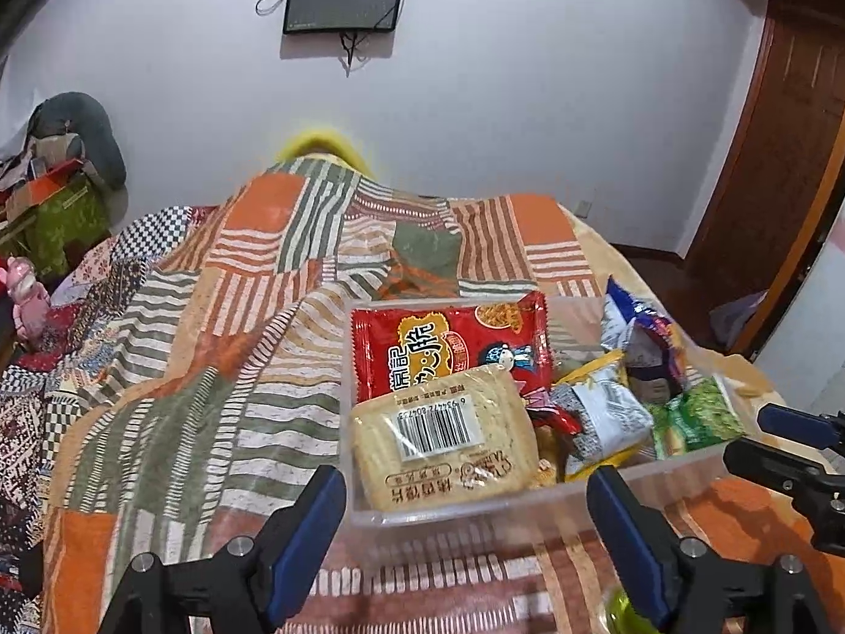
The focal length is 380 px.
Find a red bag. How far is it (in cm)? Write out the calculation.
Pixel: (400, 347)
Endpoints: (355, 360), (547, 341)
Size in the image = √((547 - 355)² + (360 - 341)²) = 193 px
Actual size ≈ 10.8 cm
Depth = focal length · actual size / size in the image = 380 · 10.8 / 193 = 21.3 cm
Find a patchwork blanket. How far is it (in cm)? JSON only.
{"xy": [176, 407], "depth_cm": 21.3}
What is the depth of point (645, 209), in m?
1.836
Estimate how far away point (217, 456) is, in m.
0.211
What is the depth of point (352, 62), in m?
0.980
